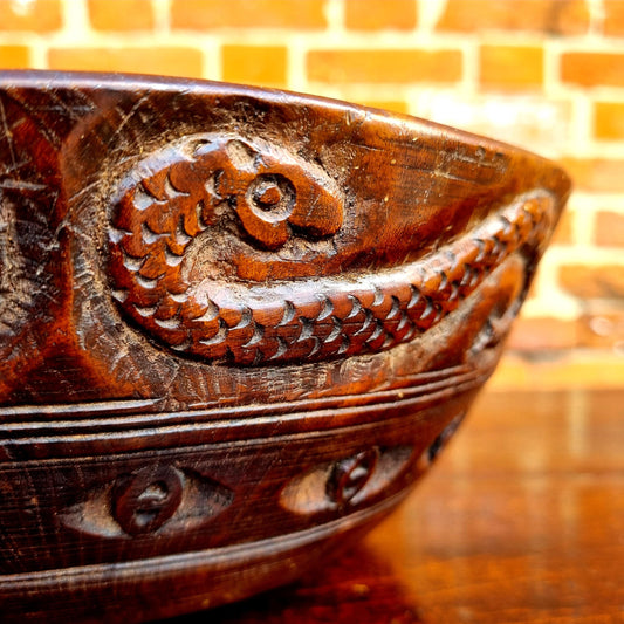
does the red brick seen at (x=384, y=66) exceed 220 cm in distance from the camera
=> No.
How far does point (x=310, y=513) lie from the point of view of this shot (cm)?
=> Roughly 63.3 cm from the viewpoint.
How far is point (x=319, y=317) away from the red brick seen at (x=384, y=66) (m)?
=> It comes to 0.871 m.
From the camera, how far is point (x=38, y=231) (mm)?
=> 526 mm or so.
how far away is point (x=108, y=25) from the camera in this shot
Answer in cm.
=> Its depth is about 133.0 cm.
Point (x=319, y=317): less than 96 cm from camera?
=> Yes.
